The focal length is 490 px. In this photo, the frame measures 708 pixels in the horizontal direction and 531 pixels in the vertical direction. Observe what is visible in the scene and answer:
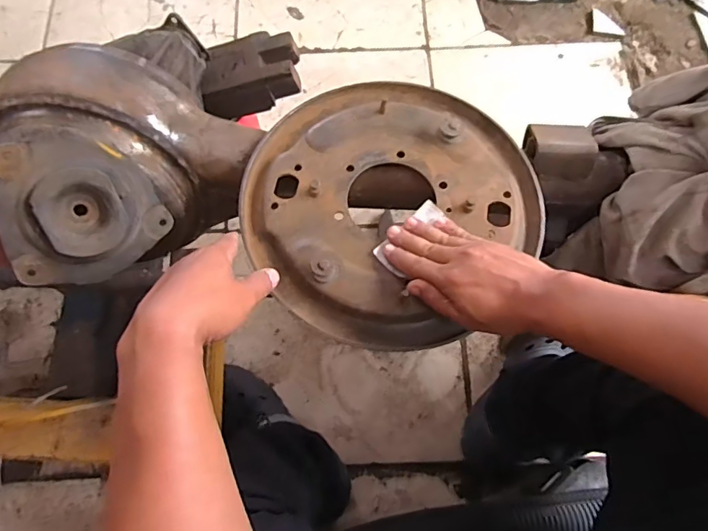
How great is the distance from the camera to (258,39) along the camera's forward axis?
747mm

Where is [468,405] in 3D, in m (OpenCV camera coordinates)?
(0.179, 0.219, 0.765)

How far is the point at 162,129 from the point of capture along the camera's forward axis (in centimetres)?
49.5

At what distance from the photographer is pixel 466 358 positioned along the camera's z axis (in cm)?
79.1

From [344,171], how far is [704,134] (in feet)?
1.170

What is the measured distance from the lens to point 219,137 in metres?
0.529

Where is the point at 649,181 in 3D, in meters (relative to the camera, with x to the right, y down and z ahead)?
(0.301, -0.085, 0.497)

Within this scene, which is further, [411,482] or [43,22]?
[43,22]

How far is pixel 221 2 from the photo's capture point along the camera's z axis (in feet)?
3.369

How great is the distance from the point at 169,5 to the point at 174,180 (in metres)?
0.702

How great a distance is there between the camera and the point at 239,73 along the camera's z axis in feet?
2.367

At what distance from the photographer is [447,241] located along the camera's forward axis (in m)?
0.458

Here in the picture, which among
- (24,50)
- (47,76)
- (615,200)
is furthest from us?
(24,50)

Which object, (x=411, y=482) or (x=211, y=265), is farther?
(x=411, y=482)

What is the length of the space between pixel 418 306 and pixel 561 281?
128 mm

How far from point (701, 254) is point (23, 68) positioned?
0.693 meters

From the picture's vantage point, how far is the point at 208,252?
37.6 centimetres

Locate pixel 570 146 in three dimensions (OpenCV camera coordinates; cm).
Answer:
(23.1, -12.7, 52.0)

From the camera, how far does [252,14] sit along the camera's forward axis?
102.0 centimetres

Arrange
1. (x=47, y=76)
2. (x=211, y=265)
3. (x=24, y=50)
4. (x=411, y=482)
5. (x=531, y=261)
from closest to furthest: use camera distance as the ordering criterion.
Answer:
(x=211, y=265)
(x=531, y=261)
(x=47, y=76)
(x=411, y=482)
(x=24, y=50)

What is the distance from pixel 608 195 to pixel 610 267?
3.11 inches

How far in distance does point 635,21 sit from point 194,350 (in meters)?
1.146

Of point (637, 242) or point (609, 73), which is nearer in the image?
point (637, 242)
